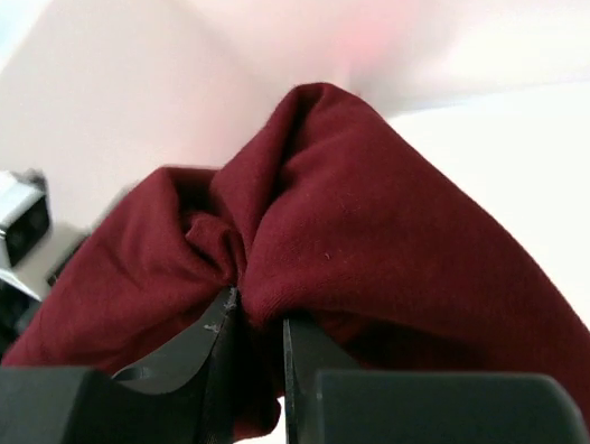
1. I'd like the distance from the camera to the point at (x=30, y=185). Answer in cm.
26.7 centimetres
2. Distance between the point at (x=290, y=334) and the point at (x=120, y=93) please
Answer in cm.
77.9 centimetres
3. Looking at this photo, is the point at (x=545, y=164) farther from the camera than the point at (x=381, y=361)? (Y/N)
Y
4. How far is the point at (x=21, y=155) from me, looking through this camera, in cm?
68.0 centimetres
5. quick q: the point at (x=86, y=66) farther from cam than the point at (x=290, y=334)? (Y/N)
Y
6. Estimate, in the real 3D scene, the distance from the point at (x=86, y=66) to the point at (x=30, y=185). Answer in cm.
54.8 centimetres
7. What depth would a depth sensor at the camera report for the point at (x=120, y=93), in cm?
76.6 centimetres
